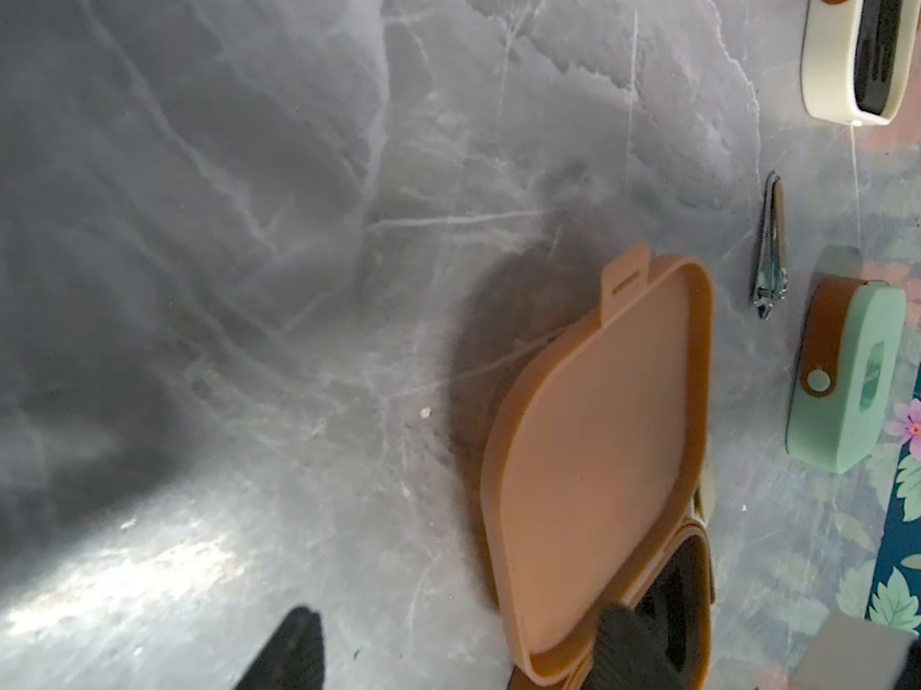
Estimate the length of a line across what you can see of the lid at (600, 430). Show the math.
Physical size ~ 12.1 cm
Opposite edges: (534, 681), (648, 250)
Size in pixels = sqrt((648 - 534)**2 + (681 - 250)**2) = 446 px
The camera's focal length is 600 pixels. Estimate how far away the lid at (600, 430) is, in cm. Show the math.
Depth = focal length * physical size / size in pixels = 600 * 12.1 / 446 = 16.3 cm
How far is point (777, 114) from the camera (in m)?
0.27
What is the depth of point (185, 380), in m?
0.11
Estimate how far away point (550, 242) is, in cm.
17.1
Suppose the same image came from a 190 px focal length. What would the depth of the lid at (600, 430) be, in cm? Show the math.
Depth = focal length * physical size / size in pixels = 190 * 12.1 / 446 = 5.2 cm
